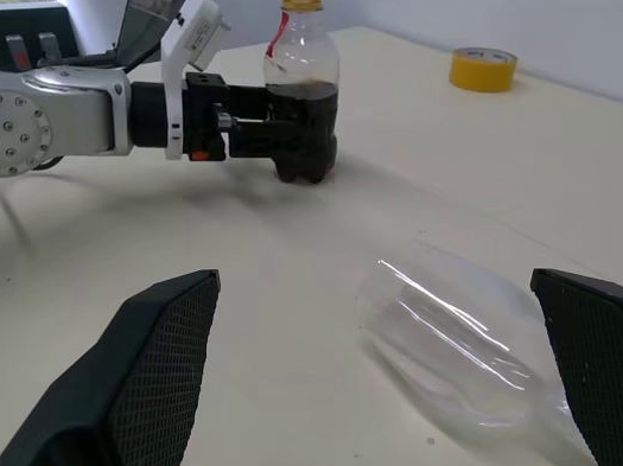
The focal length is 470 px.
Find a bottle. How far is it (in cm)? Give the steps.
Pixel: (302, 62)
Edge pixels: (266, 80), (338, 80)
Apparent span = 338 - 266 = 72 px
Physical span ~ 5.7 cm
Depth = focal length * physical span / apparent span = 470 * 5.7 / 72 = 37.2 cm
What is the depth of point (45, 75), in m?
0.304
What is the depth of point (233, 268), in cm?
31.6
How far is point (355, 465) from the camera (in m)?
0.212
